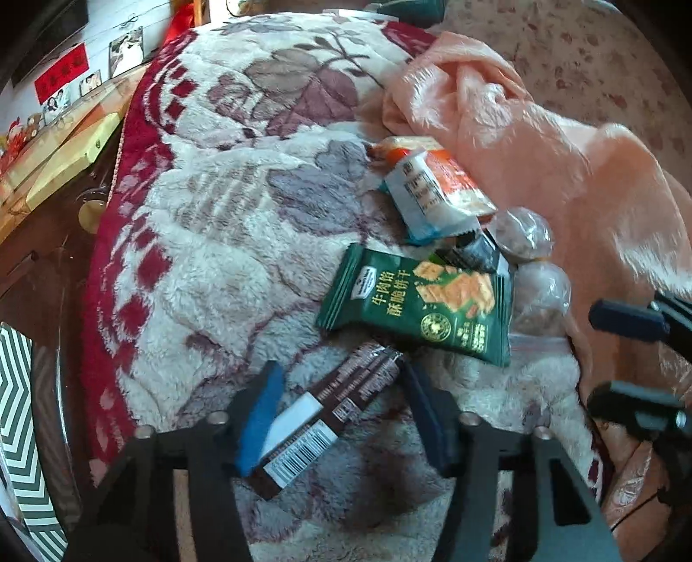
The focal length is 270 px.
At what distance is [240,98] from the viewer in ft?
0.711

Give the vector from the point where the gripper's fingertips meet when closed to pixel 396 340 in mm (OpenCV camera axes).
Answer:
(26, -14, -6)

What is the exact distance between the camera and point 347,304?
133 millimetres

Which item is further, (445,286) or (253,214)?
(253,214)

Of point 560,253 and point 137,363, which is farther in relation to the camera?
point 560,253

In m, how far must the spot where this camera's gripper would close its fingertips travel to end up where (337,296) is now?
0.036

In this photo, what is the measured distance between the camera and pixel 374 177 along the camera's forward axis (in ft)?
0.666

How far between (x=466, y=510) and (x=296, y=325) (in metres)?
0.109

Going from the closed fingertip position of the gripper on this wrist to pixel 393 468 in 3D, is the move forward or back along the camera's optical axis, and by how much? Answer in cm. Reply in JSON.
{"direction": "back", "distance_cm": 3.6}

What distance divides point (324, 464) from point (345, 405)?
0.093ft

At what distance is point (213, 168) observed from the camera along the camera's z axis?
185 mm

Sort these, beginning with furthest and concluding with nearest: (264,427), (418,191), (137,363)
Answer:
(418,191) > (137,363) > (264,427)

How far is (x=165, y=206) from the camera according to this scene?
0.539 feet

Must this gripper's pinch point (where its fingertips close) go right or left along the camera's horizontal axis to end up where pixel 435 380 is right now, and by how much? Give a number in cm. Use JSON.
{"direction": "right", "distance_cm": 4.9}

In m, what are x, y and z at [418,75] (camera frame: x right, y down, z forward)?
(0.085, -0.250, 0.210)

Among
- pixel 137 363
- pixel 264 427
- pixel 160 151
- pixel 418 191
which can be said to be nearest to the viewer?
pixel 264 427

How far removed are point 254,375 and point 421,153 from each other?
18.3cm

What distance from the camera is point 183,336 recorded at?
12.3cm

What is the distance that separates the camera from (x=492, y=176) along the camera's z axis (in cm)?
18.4

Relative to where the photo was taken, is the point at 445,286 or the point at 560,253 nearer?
the point at 445,286

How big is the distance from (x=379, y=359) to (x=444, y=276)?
0.054 m

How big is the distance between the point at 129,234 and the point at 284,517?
0.213m

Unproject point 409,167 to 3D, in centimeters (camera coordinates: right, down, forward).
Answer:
(4.7, -9.2, 16.6)

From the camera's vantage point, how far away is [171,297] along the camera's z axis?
0.131 metres

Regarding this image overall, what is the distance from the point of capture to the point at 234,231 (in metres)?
0.155

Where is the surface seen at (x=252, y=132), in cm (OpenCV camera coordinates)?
(-9.7, -17.9, 23.4)

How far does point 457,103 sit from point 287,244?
0.247 meters
